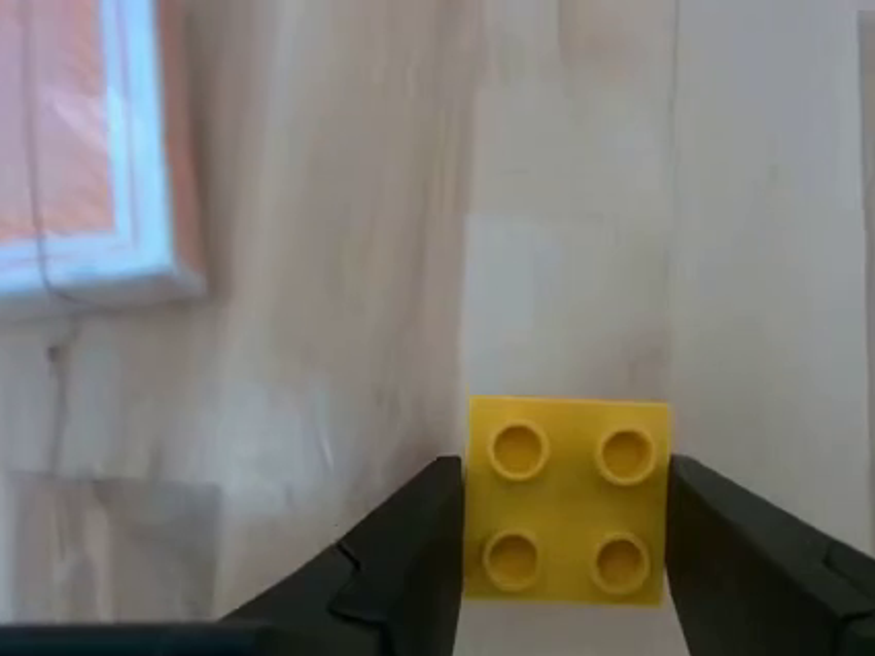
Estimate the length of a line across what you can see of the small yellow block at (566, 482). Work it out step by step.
Actual size ≈ 3.1 cm
Endpoints: (562, 599), (570, 399)
Size in the image = √((570 - 562)² + (599 - 399)²) = 200 px
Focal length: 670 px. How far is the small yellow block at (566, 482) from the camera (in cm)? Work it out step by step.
Depth = focal length × actual size / size in the image = 670 × 3.1 / 200 = 10.4 cm
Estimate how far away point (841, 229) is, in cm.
14.5
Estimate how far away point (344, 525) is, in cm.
12.9
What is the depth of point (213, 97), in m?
0.14
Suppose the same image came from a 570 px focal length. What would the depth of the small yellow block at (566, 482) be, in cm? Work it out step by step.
Depth = focal length × actual size / size in the image = 570 × 3.1 / 200 = 8.8 cm
